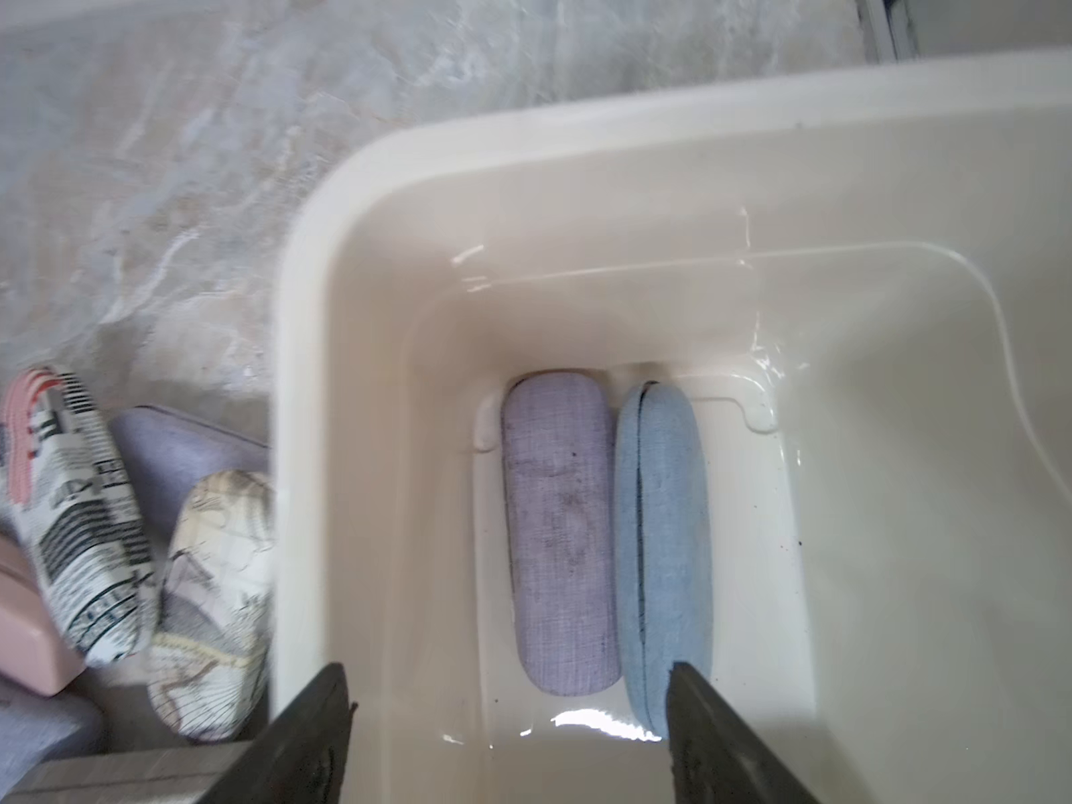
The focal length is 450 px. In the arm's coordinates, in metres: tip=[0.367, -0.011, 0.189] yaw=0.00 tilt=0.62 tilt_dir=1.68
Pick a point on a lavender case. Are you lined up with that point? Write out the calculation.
Lavender case: pixel (557, 536)
Where the gripper would land if lowered straight down: (524, 576)
Offset right in the image ≈ 0.017 m
Offset up in the image ≈ 0.019 m
Image right, in the arm's axes = (cos(yaw), sin(yaw)) = (cos(0.00), sin(0.00)) = (1.000, 0.000)
Image up, in the arm's axes = (-sin(yaw), cos(yaw)) = (0.000, 1.000)
Move = offset right × image right + offset up × image up = 0.017 × (1.000, 0.000) + 0.019 × (0.000, 1.000) = (0.017, 0.019) m
New position = tip + move = (0.367, -0.011) + (0.017, 0.019) = (0.384, 0.008) m
Length of the move = √(0.017² + 0.019²) = 0.025 m
Lined up (within 0.02 m)? 0.025 ≥ 0.02, so no
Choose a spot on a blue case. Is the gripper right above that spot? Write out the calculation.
Blue case: pixel (664, 556)
Where the gripper would land if lowered straight down: (524, 576)
Offset right in the image ≈ 0.068 m
Offset up in the image ≈ 0.012 m
Image right, in the arm's axes = (cos(yaw), sin(yaw)) = (cos(0.00), sin(0.00)) = (1.000, 0.000)
Image up, in the arm's axes = (-sin(yaw), cos(yaw)) = (0.000, 1.000)
Move = offset right × image right + offset up × image up = 0.068 × (1.000, 0.000) + 0.012 × (0.000, 1.000) = (0.068, 0.012) m
New position = tip + move = (0.367, -0.011) + (0.068, 0.012) = (0.435, 0.001) m
Length of the move = √(0.068² + 0.012²) = 0.069 m
Lined up (within 0.02 m)? 0.069 ≥ 0.02, so no
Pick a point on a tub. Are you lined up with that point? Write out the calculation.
Tub: pixel (288, 445)
Where the gripper would land if lowered straight down: (524, 576)
Offset right in the image ≈ -0.051 m
Offset up in the image ≈ 0.047 m
Image right, in the arm's axes = (cos(yaw), sin(yaw)) = (cos(0.00), sin(0.00)) = (1.000, 0.000)
Image up, in the arm's axes = (-sin(yaw), cos(yaw)) = (0.000, 1.000)
Move = offset right × image right + offset up × image up = -0.051 × (1.000, 0.000) + 0.047 × (0.000, 1.000) = (-0.051, 0.047) m
New position = tip + move = (0.367, -0.011) + (-0.051, 0.047) = (0.316, 0.036) m
Length of the move = √((-0.051)² + 0.047²) = 0.069 m
Lined up (within 0.02 m)? 0.069 ≥ 0.02, so no
